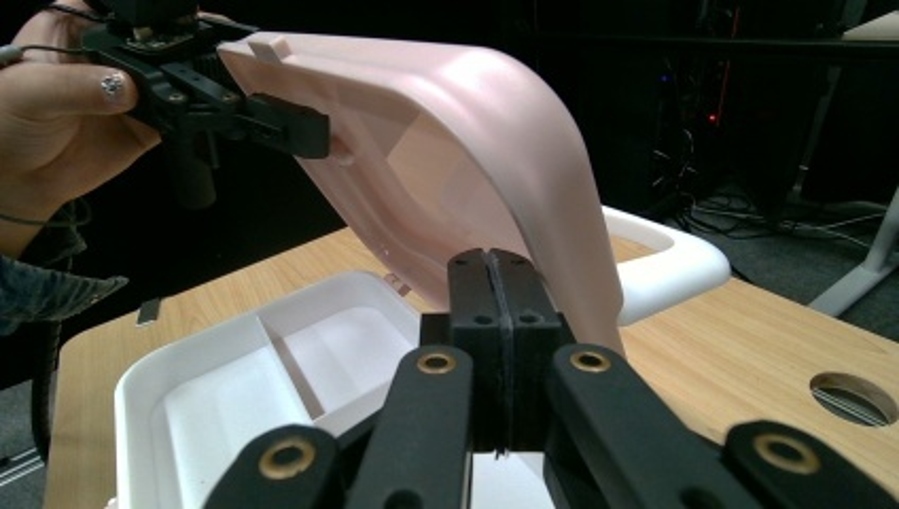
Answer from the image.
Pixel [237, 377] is 0.110 m above the tabletop.
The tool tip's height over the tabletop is 0.237 m.
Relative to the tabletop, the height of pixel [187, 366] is 0.121 m.
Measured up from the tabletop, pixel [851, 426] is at 0.000 m.
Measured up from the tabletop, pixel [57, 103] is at 0.273 m.
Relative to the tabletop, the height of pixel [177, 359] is 0.128 m.
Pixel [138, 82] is 0.275 m above the tabletop.
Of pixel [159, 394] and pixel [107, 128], pixel [107, 128] is higher.
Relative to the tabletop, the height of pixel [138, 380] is 0.131 m.
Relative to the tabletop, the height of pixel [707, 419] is 0.000 m.
